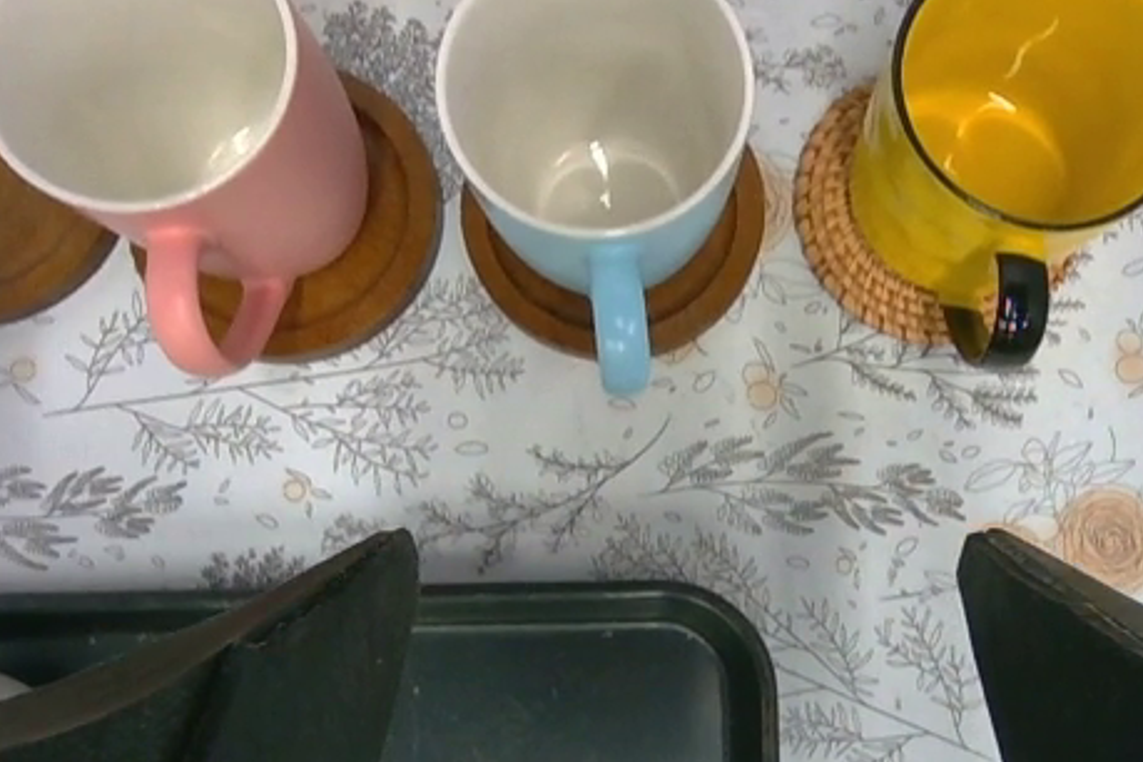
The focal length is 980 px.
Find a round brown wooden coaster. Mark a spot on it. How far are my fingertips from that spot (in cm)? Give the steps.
Where the fingertips would meet: pixel (689, 556), depth ≈ 14.9 cm
Round brown wooden coaster: pixel (897, 310), depth ≈ 35.4 cm
Ahead = object depth − fingertip depth = 35.4 − 14.9 = 20.5 cm
Right of the fingertips ≈ 7.5 cm
Down from the fingertips ≈ -6.4 cm
Distance = √(ahead² + right² + down²) = √(20.5² + 7.5² + (-6.4)²) = 22.7 cm
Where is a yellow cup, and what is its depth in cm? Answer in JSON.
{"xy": [1037, 98], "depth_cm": 34.1}
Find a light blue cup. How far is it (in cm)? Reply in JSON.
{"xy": [593, 63], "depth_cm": 30.4}
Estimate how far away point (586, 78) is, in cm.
31.1
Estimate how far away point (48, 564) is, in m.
0.34
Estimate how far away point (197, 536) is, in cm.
34.0
